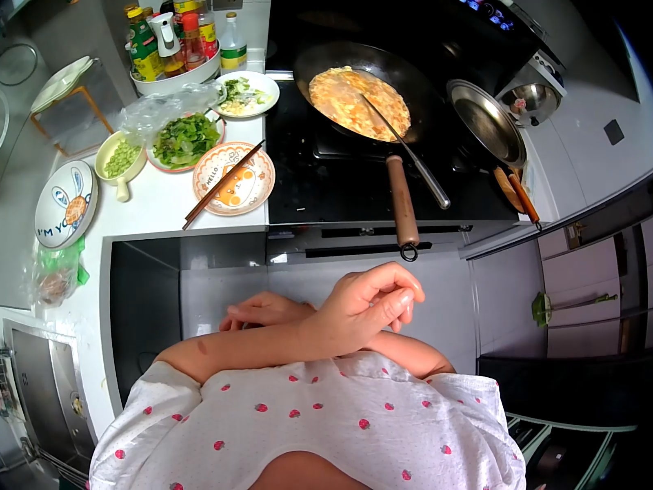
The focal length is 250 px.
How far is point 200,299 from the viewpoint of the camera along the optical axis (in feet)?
3.64

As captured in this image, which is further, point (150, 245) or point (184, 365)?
point (150, 245)

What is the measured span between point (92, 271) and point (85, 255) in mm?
48

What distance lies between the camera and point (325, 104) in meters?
0.49

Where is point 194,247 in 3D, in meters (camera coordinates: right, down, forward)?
(-0.664, 0.013, 1.147)

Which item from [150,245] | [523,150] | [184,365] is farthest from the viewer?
[150,245]

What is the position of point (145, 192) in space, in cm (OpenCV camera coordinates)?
(-42.2, -12.6, 47.1)

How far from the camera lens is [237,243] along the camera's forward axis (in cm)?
115.8

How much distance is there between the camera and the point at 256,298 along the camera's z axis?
0.984 ft

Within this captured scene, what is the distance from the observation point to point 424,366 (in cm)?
29.1

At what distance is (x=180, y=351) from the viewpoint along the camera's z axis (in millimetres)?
234

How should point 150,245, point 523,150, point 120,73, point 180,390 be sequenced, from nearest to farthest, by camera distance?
point 180,390 < point 120,73 < point 523,150 < point 150,245

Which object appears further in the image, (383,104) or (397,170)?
(383,104)

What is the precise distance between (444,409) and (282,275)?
1.07 m

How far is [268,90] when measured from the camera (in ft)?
1.89

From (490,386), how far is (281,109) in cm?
71.9

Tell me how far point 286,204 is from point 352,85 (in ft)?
1.15

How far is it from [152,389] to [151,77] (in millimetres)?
617

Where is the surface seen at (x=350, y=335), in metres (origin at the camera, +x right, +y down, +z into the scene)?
(0.021, 0.074, 0.197)

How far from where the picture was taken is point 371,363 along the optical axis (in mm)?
252

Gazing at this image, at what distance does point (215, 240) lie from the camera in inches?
43.59

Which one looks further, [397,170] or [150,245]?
[150,245]

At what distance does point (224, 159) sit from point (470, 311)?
1.66m
